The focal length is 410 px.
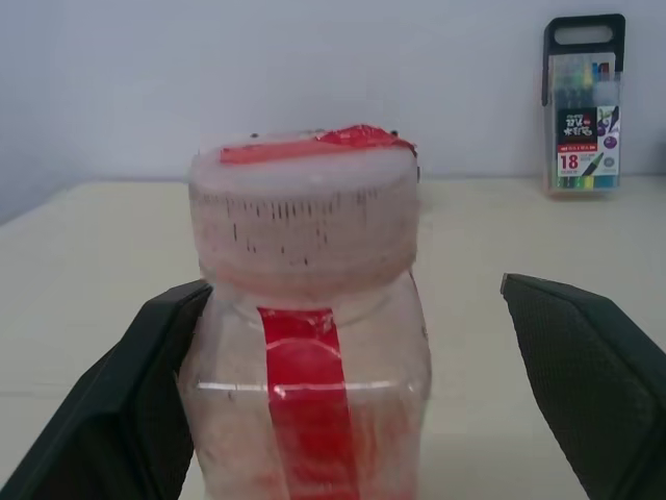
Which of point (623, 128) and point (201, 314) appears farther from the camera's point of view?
point (623, 128)

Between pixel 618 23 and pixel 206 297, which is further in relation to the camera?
pixel 618 23

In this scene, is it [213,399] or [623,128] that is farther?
[623,128]

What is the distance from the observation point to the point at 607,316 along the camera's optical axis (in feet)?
0.230

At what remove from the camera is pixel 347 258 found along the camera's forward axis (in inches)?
2.65

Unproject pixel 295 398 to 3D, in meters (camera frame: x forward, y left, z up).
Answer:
(0.069, 0.007, -0.024)

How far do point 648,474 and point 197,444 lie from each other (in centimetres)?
7.4

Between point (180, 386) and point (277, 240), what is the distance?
0.103ft

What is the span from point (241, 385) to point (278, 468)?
2.0cm

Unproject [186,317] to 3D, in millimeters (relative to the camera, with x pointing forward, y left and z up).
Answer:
(75, 27, -12)

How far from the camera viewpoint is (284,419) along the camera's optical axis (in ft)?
0.234

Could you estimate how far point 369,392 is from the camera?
6.9 centimetres

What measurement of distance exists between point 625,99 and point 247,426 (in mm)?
624

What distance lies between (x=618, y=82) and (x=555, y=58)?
75mm

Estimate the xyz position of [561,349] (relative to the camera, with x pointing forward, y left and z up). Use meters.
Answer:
(0.076, -0.042, -0.018)

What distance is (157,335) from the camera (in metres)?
0.068

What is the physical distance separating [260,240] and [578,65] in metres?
0.552

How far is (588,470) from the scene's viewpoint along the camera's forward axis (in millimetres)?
70

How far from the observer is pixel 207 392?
0.070 meters

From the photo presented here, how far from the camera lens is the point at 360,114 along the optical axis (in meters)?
0.555

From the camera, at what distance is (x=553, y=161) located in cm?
48.5
